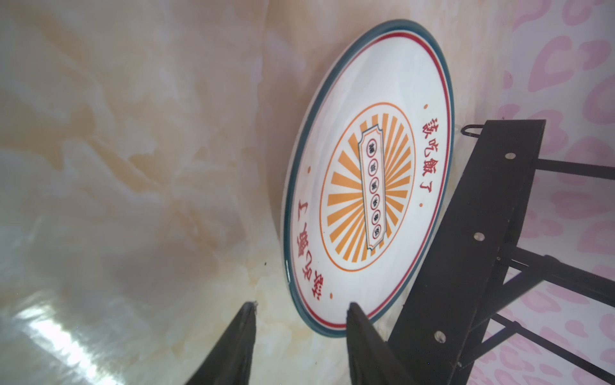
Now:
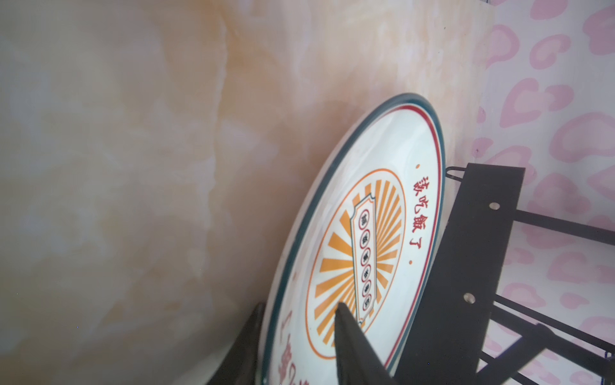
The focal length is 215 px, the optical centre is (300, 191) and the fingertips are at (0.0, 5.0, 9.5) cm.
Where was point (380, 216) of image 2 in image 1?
[388, 150]
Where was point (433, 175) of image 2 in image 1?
[442, 118]
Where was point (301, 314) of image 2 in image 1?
[316, 213]
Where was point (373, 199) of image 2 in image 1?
[381, 131]
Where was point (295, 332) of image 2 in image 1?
[311, 226]
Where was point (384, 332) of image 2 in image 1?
[394, 266]
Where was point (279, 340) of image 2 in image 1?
[297, 216]
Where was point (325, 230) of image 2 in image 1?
[335, 145]
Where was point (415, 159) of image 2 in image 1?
[422, 98]
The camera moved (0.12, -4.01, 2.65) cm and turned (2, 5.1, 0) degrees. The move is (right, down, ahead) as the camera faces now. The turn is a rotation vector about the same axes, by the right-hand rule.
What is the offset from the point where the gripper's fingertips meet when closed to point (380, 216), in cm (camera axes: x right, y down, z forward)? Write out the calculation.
Match in image 1: (388, 150)
Lens distortion: small, but non-square pixels can throw off triangulation
Estimated depth ≈ 14.0 cm
Right of the camera = (x - centre x) * depth / focal length = (380 - 300) * 14.0 / 215 = 5.2 cm
Down from the camera = (y - centre y) * depth / focal length = (216 - 191) * 14.0 / 215 = 1.6 cm
From the fingertips = (right, down, depth) - fingertips = (5.2, 1.6, 14.0) - (0.0, 5.0, 9.5) = (5.2, -3.4, 4.5) cm
Between the fingers? no
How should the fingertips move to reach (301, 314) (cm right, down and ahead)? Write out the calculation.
Match in image 1: (316, 213)
Lens distortion: small
Corrected for the turn = (316, 213) rotated by (-2, -5.1, 0) degrees = (297, 221)
Shift in y = 221 - 314 = -93 px
Pixels from centre = 221 - 191 = 30 px
Depth = (focal length * move down - pixels from centre * move ahead) / shift = (215 * (-4.01) - 30 * 2.65) / (-93) = (-862.15 - 79.5) / (-93) = -941.65 / (-93) = 10.1 cm
Right of the camera ≈ 0.1 cm
Down from the camera ≈ 5.4 cm
From the fingertips = (right, down, depth) - fingertips = (0.1, 5.4, 10.1) - (0.0, 5.0, 9.5) = (0.1, 0.4, 0.6) cm
Between the fingers? yes
